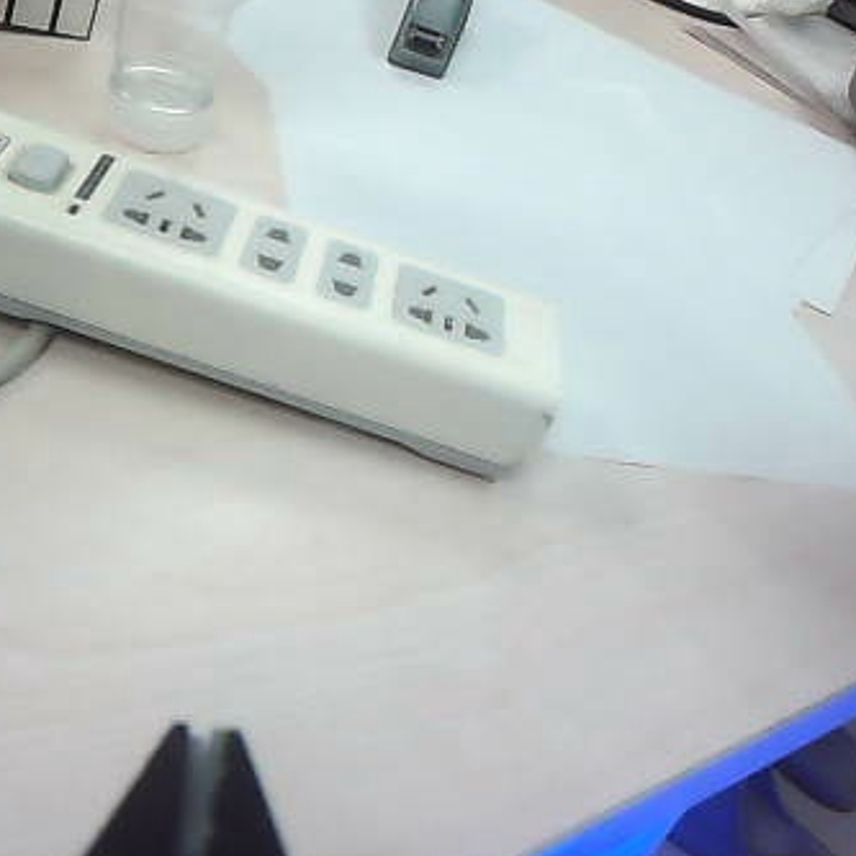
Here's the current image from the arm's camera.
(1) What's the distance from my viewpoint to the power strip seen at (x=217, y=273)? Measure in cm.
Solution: I'd say 32.3cm.
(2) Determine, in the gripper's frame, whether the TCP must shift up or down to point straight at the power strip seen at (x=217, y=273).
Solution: Shift down.
